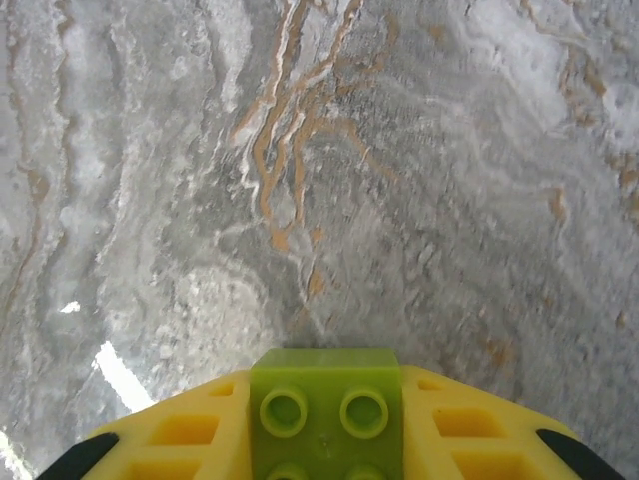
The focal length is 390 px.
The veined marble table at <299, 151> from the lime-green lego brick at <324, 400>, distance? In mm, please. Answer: Roughly 63 mm in a straight line.
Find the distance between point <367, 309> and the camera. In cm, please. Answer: About 10.0 cm from the camera.
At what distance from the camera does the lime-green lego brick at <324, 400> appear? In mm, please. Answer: It's roughly 78 mm from the lens.
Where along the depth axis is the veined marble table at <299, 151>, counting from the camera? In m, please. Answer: Its depth is about 0.106 m.
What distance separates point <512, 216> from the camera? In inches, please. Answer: Close to 3.8 in.
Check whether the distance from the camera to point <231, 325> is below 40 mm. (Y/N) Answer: N
